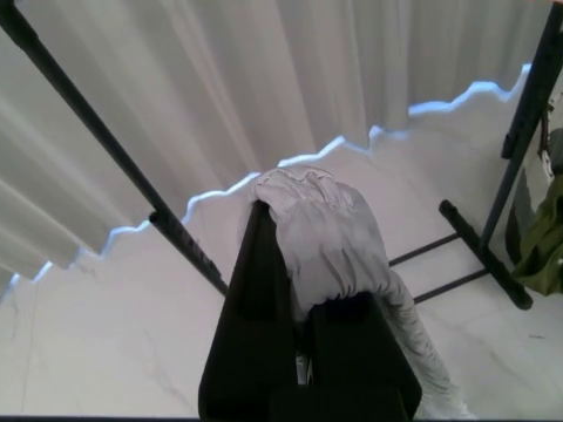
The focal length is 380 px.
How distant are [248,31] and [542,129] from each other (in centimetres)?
80.0

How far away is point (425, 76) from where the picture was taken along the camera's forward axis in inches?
57.57

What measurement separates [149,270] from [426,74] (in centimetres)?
130.5

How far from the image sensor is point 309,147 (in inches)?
61.70

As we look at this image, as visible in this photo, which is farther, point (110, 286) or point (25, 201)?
point (110, 286)

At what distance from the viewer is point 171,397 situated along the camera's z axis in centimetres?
119.3

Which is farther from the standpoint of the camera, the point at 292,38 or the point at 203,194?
the point at 203,194

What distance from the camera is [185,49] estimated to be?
3.657 feet

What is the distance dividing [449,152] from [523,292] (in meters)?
0.579

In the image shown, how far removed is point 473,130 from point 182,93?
1.100m

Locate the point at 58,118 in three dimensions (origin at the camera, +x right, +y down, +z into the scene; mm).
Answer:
(-700, -290, 1136)

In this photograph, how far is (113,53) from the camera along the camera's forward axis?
1.050m

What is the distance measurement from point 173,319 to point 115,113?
2.443 feet

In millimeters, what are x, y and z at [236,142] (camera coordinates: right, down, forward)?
(-172, -261, 1440)

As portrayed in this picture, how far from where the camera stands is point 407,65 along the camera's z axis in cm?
132.9

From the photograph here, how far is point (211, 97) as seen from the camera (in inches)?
49.96

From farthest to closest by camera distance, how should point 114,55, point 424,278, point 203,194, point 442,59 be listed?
point 203,194
point 442,59
point 424,278
point 114,55

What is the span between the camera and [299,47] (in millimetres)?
1212

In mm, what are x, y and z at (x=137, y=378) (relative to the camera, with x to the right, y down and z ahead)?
(-489, 571, 1254)

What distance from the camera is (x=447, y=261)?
1.242 meters

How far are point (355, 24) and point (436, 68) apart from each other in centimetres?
43.8

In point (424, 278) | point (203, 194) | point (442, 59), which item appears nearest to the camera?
point (424, 278)

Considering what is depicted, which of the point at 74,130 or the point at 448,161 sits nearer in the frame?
the point at 74,130
